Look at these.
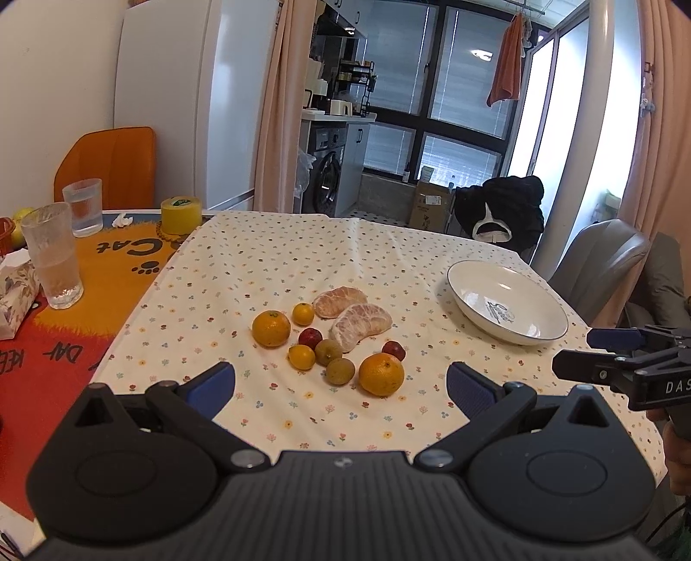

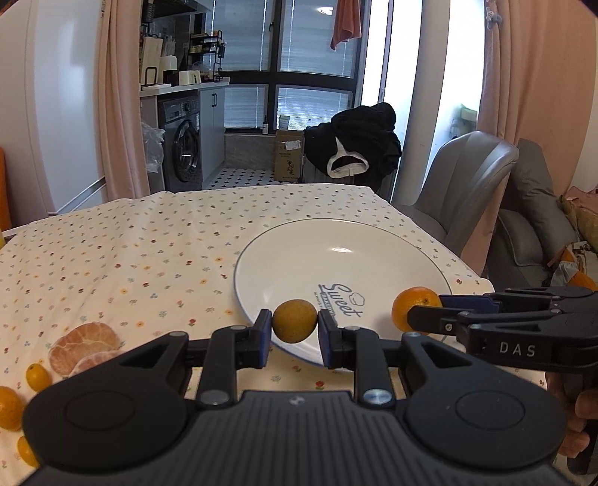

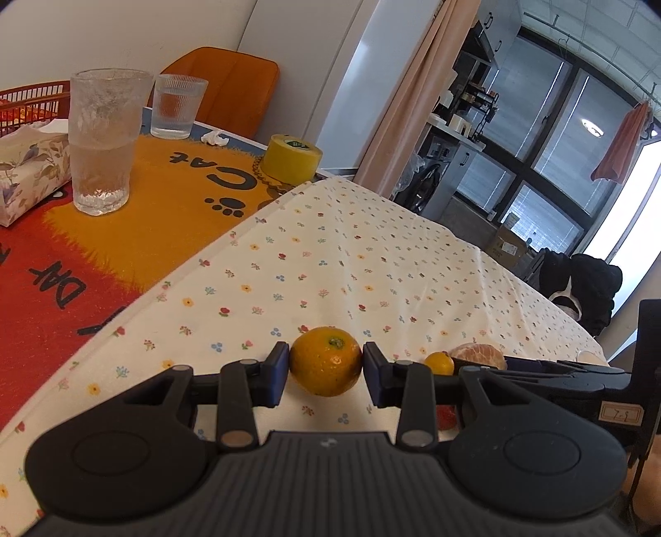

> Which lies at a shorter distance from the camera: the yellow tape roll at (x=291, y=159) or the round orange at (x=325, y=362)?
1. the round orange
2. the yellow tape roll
1.
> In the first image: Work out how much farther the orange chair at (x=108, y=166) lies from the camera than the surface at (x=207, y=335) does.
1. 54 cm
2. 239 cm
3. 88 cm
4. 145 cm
1.
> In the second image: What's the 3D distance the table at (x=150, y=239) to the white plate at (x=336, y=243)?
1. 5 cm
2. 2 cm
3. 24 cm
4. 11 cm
3.
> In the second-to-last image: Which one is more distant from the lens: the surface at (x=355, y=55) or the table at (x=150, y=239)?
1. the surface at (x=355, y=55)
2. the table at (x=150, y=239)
1.
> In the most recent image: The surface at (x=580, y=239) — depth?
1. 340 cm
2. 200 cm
2.
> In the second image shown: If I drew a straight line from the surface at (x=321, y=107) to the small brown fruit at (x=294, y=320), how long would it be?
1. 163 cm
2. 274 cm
2.
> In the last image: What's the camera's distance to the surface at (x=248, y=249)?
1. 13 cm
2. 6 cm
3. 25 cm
3.
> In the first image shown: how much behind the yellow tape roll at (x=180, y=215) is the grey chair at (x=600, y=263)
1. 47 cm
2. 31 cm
1.
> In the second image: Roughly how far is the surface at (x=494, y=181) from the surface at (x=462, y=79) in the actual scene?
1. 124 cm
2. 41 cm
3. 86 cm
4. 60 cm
4.
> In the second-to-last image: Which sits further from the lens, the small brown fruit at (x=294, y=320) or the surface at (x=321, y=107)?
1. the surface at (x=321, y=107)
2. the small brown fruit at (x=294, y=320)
1.
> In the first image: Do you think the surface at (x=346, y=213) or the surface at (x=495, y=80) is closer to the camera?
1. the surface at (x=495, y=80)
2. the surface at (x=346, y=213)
1.
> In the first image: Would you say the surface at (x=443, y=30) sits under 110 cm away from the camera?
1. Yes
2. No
2.
